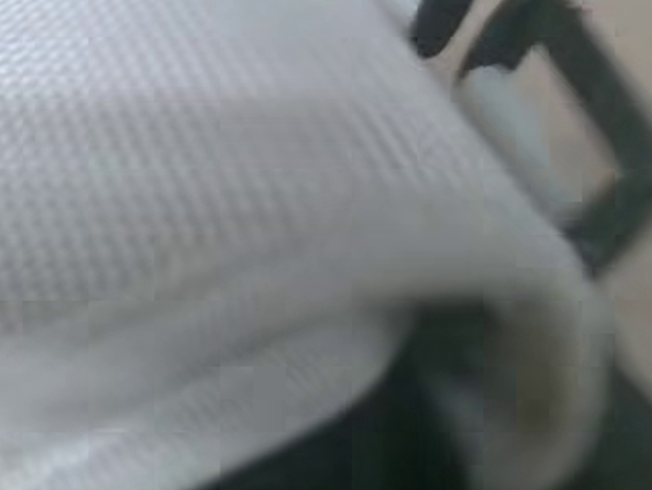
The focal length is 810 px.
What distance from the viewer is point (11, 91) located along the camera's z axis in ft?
0.207

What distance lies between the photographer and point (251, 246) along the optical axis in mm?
59

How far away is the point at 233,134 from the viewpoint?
61 mm

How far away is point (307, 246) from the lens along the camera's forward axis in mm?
59
